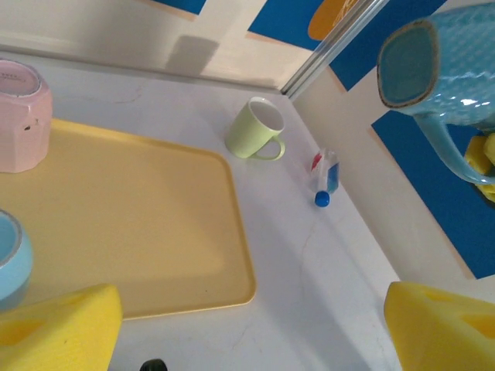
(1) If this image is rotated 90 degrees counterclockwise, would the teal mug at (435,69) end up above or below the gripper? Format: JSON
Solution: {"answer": "above"}
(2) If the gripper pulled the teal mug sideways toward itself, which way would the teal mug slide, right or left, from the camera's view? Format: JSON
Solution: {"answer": "left"}
